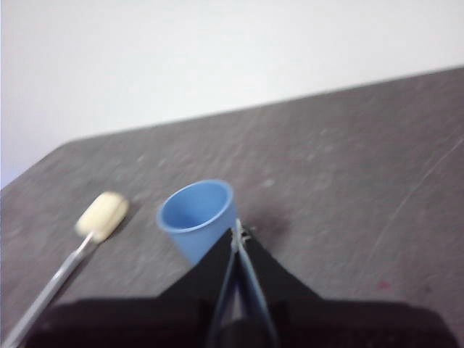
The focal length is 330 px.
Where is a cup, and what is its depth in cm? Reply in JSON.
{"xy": [196, 216], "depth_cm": 39.4}
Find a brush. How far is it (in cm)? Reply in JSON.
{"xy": [88, 235], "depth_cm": 52.3}
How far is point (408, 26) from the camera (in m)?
0.622
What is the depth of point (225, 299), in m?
0.098
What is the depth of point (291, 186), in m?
0.496
